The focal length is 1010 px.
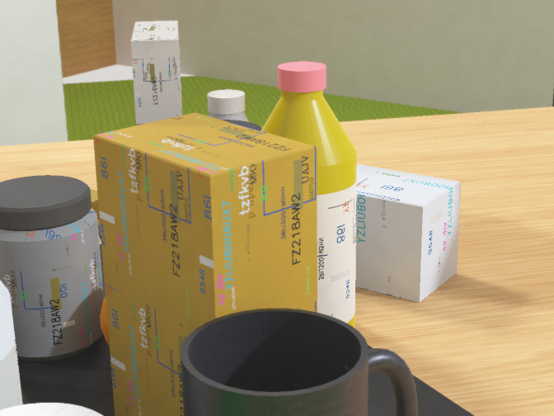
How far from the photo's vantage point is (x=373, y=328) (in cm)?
69.0

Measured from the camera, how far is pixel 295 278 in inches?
19.01

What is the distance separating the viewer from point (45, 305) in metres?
0.63

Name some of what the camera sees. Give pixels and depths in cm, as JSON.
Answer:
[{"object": "jar", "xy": [45, 262], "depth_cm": 62.3}]

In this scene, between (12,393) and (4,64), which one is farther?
(4,64)

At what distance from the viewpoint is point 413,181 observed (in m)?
0.76

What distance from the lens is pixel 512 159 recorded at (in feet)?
3.46

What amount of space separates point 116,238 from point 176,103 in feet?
0.98

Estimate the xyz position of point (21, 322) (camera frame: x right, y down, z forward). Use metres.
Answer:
(-0.161, 0.072, 0.636)

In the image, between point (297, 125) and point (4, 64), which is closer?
point (297, 125)

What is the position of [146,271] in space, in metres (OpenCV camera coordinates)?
(-0.063, 0.030, 0.488)

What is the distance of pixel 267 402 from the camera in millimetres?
383

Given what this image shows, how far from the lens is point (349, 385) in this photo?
395 mm

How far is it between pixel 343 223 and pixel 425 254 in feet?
0.36

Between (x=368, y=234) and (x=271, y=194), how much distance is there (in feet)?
0.94

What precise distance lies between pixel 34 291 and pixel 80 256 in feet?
0.12

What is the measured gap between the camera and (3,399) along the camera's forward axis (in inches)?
16.25
